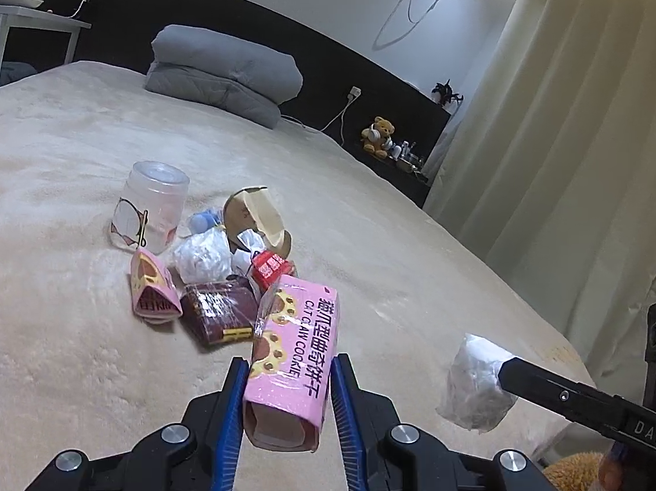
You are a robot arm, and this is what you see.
<question>Between the small pink carton and the pink cookie box, which is at greater depth? Reply in plain English.</question>
<answer>I think the small pink carton.</answer>
<question>The tissue bag located at (477, 386) and the brown paper bag located at (259, 221): which is further from the camera? Reply in plain English.</question>
<answer>The brown paper bag is the farther one.</answer>
<question>Estimate the camera's range to the dark red wrapper. Reply in plain English.</question>
<answer>Its depth is about 26.5 centimetres.</answer>
